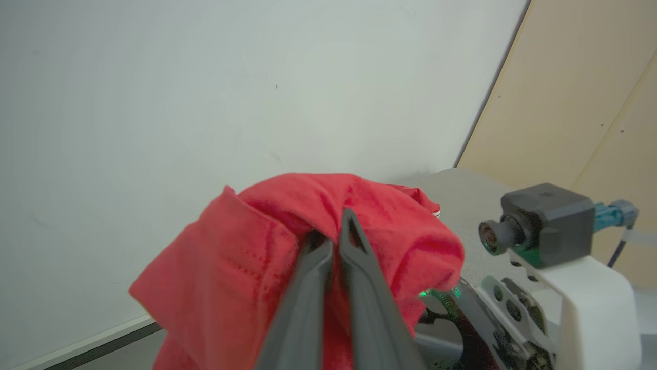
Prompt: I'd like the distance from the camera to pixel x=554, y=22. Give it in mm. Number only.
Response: 985

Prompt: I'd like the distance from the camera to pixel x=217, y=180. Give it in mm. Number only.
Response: 544

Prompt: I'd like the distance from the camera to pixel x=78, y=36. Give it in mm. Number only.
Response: 307

